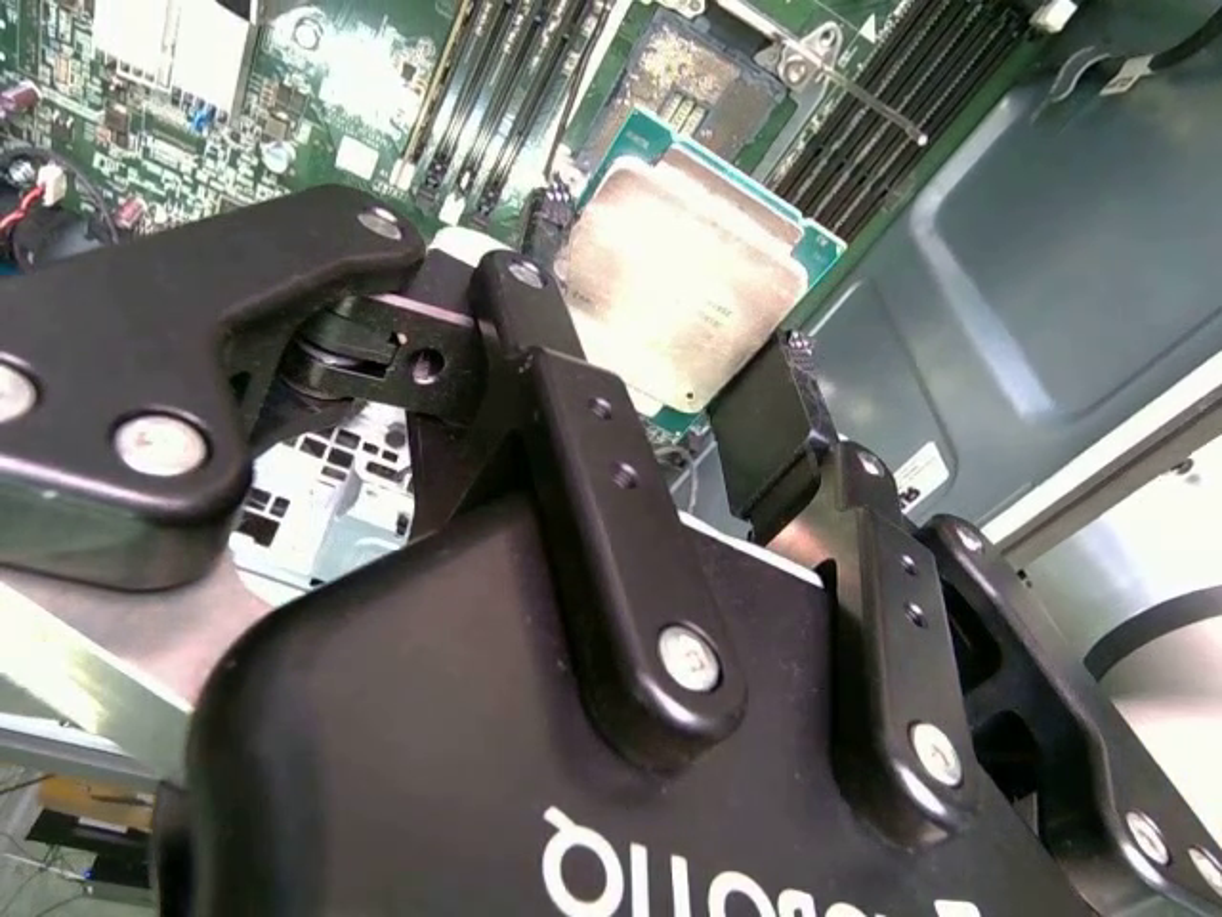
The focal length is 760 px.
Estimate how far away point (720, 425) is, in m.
0.158
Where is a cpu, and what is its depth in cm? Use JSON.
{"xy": [692, 260], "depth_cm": 14.1}
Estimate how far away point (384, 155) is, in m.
0.274
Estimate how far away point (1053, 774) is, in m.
0.097
